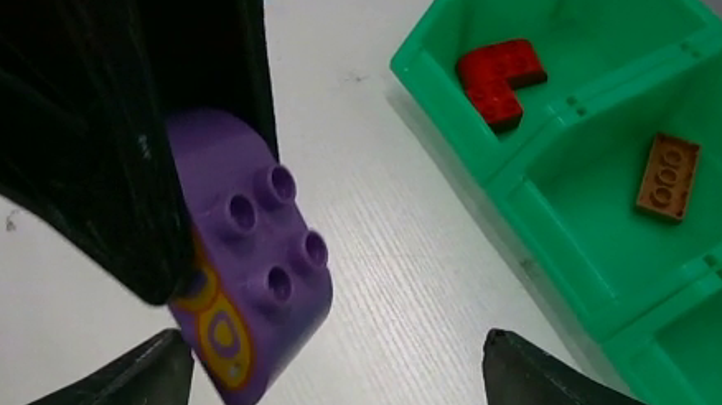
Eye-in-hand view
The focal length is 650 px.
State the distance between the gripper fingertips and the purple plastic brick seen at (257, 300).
28 millimetres
